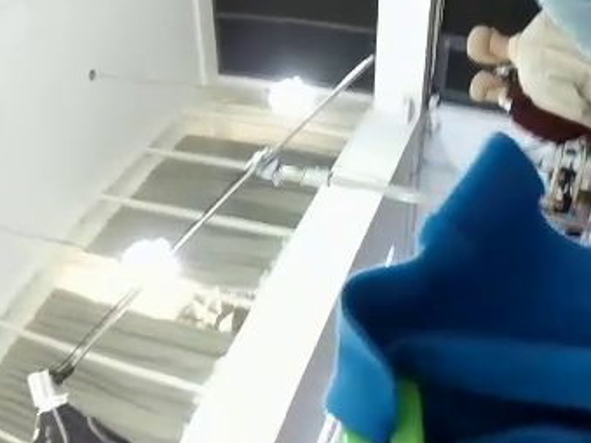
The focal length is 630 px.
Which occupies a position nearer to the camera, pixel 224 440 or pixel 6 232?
pixel 224 440

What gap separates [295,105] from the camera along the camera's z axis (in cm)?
740.4

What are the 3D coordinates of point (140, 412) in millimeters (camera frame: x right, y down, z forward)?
(-1187, 1388, 4478)

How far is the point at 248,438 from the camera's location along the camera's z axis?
4241 millimetres

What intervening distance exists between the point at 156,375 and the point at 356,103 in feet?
14.60

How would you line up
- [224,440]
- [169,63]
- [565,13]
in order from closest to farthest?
[565,13] < [224,440] < [169,63]

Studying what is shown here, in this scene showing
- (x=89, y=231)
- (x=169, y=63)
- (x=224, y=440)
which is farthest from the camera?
(x=169, y=63)

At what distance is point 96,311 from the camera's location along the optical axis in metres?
5.09

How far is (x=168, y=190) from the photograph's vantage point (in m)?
6.39

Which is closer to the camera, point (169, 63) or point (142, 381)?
point (142, 381)

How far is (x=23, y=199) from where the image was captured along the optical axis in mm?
5036

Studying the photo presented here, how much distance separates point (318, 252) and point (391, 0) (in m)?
3.00

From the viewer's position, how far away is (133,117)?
6.36m

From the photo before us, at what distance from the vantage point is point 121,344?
4.95m

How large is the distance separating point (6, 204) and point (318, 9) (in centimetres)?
404.9

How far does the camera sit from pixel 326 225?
5961mm

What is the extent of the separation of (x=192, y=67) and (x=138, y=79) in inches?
42.49

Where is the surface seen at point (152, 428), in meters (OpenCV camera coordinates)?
(-1.078, 1.477, 4.382)

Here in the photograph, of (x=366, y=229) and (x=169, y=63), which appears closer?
(x=366, y=229)

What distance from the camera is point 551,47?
2415 mm

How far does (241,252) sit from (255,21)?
10.079 ft

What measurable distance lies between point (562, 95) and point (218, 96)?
5.75 metres

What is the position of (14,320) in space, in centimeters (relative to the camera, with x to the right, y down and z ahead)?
(-239.9, 78.2, 496.3)
